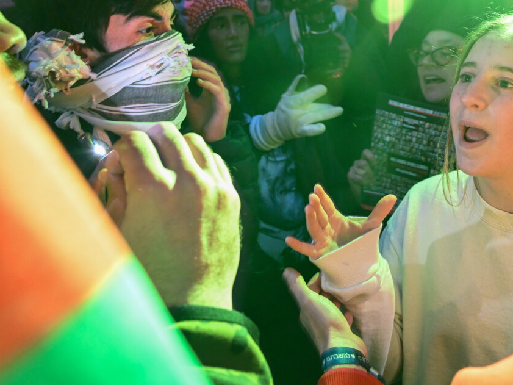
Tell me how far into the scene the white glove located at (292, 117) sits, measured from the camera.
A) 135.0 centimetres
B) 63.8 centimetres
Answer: A
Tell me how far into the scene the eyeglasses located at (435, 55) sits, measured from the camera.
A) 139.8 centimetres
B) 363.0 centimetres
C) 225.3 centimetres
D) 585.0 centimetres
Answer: A
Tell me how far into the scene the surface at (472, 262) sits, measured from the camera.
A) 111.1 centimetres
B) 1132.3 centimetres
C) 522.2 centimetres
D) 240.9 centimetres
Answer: A
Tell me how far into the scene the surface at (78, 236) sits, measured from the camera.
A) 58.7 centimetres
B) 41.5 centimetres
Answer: B
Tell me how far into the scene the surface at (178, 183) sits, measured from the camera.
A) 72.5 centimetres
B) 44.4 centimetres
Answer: A
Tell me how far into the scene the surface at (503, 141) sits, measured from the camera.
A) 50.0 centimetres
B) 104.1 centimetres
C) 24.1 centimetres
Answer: B
